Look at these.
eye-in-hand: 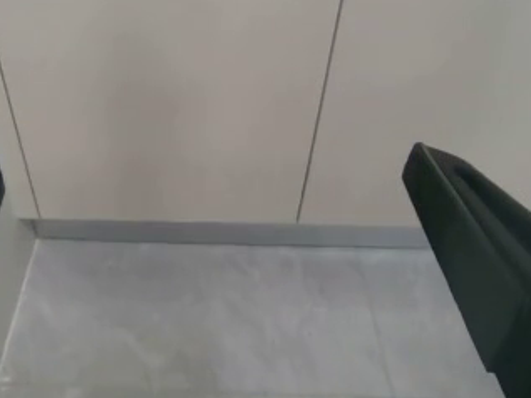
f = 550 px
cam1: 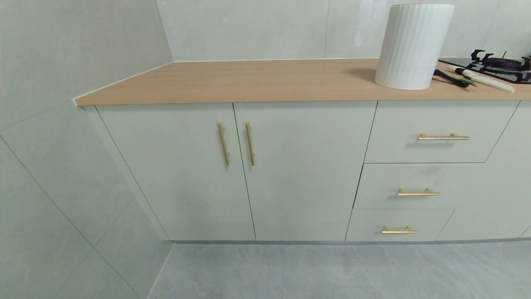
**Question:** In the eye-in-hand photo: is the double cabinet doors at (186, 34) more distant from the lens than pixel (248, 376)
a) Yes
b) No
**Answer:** b

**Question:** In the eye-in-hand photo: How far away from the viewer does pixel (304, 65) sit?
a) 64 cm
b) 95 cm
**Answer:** a

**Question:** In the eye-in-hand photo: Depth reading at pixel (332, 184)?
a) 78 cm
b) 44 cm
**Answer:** a

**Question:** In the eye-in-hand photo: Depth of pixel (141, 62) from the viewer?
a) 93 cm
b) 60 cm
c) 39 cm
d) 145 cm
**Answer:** b

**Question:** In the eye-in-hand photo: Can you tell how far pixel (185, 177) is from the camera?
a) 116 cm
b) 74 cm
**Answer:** b

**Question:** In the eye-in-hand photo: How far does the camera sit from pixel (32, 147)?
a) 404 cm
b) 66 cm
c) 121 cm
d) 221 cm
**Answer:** b

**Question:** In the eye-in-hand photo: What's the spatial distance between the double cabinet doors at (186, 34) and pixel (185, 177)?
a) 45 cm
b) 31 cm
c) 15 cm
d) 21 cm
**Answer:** d

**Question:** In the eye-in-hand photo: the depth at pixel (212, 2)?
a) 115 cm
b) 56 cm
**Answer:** b

